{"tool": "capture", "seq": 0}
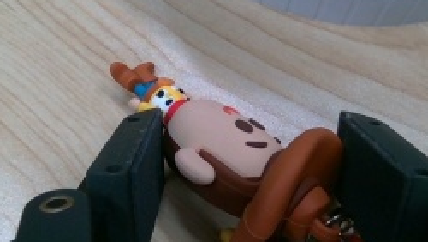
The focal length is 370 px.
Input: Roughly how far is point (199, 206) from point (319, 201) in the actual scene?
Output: 4.1 cm
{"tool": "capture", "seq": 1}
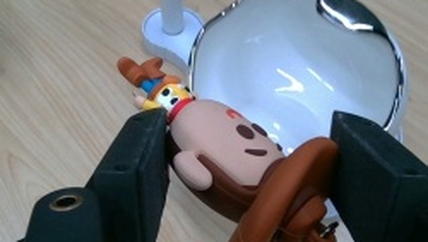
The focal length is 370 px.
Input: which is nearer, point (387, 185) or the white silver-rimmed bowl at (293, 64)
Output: Point (387, 185)
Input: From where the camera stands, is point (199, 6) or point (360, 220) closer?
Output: Point (360, 220)
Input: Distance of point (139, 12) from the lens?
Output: 38.3 cm
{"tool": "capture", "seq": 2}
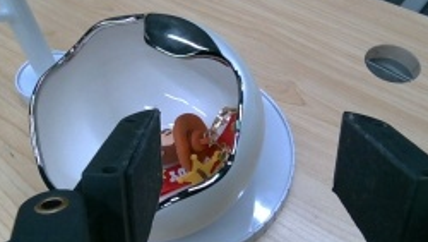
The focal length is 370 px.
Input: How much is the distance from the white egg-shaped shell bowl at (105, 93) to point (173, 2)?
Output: 18.8 cm
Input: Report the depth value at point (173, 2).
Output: 40.6 cm
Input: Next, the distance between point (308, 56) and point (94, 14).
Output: 22.8 cm
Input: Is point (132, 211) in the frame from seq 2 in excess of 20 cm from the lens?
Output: No
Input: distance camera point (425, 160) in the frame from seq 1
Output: 29.3 cm
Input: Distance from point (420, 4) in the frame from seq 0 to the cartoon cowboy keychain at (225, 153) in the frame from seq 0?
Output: 9.2 cm
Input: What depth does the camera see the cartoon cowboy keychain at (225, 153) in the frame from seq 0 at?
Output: 8.1 cm
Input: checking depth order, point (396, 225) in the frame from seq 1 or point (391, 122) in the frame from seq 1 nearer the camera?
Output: Point (396, 225) in the frame from seq 1
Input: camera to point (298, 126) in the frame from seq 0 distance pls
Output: 11.7 cm
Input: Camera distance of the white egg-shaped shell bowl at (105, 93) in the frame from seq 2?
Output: 25.6 cm
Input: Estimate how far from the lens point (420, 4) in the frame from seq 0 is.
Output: 12.4 cm
